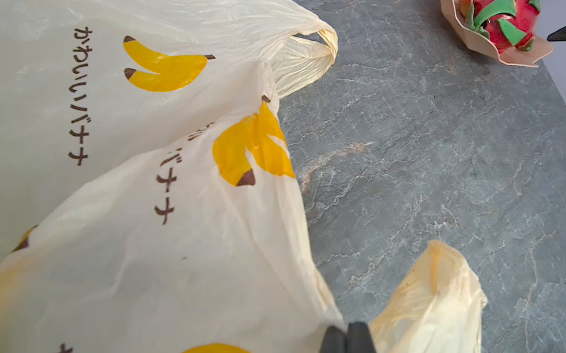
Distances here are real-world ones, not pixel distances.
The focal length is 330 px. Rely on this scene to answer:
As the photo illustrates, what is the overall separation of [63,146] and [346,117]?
0.25 meters

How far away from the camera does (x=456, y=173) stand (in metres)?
0.40

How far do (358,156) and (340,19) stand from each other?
0.614 ft

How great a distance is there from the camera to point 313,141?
13.53 inches

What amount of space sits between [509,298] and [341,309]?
0.735ft

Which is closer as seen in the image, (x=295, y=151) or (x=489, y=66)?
(x=295, y=151)

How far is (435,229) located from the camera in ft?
1.17

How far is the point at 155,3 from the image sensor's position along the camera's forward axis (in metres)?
0.26

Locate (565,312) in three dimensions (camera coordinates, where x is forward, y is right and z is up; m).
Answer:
(0.378, 0.363, -0.165)

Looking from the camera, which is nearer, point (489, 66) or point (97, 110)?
point (97, 110)

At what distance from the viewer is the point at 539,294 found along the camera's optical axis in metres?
0.38

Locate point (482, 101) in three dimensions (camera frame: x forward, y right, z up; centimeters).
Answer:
(47.0, 31.4, 11.0)

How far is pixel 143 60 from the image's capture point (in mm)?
240

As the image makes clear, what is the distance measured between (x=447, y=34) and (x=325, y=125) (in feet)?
1.03

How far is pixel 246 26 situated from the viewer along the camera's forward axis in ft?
0.90

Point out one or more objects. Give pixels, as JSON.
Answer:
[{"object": "bag", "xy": [119, 124]}]

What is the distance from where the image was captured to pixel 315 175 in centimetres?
33.0

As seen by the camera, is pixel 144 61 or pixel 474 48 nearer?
pixel 144 61
